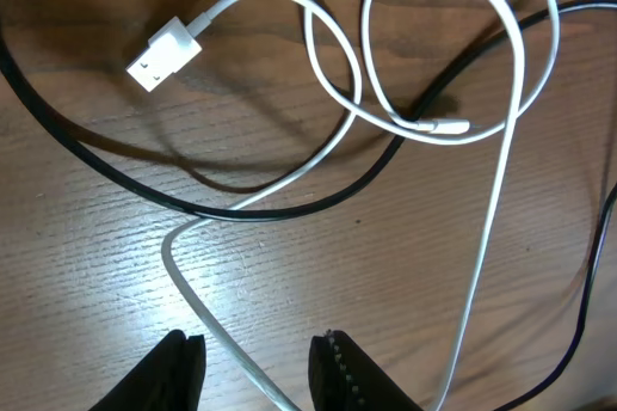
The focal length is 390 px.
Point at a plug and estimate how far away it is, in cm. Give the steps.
Position in the image: (174, 47)
Endpoints: (136, 79), (189, 33)
Span in the image = sqrt((189 - 136)**2 + (79 - 33)**2) = 70 px
Physical span ~ 2.5 cm
Distance = focal length * physical span / span in the image = 390 * 2.5 / 70 = 13.9 cm
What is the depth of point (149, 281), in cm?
17.9
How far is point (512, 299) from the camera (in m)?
0.268
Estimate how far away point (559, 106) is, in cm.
20.9
